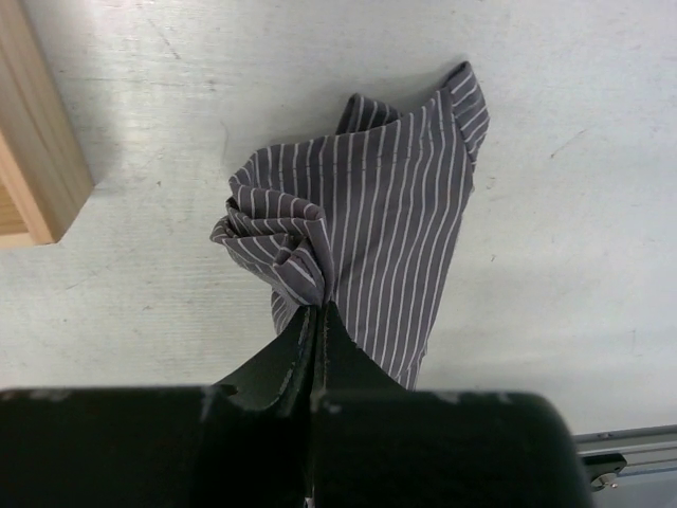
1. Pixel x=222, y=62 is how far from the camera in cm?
17.0
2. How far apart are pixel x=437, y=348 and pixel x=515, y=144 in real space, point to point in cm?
15.3
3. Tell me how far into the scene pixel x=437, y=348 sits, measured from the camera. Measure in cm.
30.1
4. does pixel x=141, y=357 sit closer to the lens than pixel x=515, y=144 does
No
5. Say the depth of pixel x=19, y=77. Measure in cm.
14.1
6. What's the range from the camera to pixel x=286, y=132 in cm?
19.2
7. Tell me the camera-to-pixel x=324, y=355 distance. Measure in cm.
9.2
